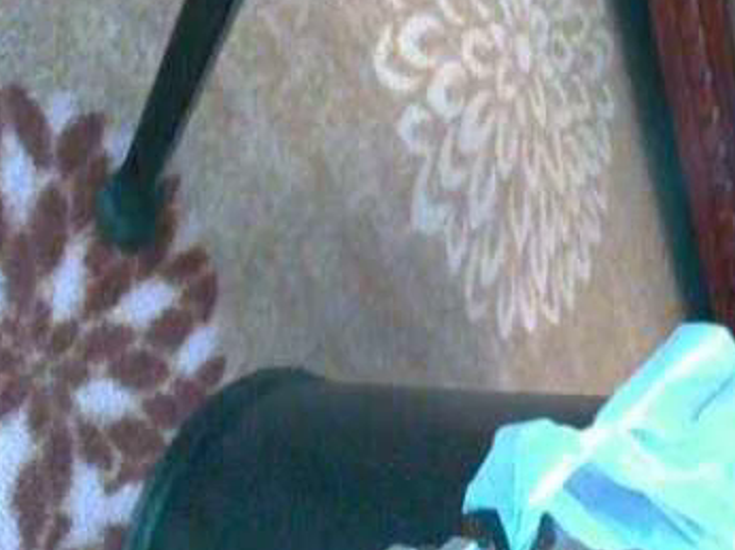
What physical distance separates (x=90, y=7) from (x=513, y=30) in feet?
1.378

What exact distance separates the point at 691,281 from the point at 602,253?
12.57 inches

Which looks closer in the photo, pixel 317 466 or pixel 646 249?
pixel 317 466

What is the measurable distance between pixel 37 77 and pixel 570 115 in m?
0.562

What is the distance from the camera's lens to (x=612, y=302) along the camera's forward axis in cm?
84.3

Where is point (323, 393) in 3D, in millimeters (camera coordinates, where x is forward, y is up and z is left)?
(412, -53, 24)

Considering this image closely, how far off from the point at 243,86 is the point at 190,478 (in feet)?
0.612

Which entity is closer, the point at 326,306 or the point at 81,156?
the point at 81,156

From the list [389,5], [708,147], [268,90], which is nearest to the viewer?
[268,90]

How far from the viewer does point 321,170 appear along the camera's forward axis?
50.5cm

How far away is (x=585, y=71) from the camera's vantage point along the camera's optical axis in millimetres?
795

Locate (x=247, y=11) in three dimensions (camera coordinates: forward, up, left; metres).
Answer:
(0.464, 0.127, 0.075)

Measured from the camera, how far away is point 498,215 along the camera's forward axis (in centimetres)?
66.2

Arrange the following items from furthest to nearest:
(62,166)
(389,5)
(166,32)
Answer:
(389,5) > (166,32) > (62,166)

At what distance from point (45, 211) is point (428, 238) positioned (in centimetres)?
30.1

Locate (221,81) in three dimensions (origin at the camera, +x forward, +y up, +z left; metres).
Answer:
(0.450, 0.090, 0.088)

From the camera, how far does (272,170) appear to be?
1.559ft

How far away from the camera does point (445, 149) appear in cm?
60.6

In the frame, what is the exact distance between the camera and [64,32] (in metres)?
0.387

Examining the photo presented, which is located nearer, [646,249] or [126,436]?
[126,436]

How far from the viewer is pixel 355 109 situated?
0.528m

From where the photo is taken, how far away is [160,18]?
42.4cm

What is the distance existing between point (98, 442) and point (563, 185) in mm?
535
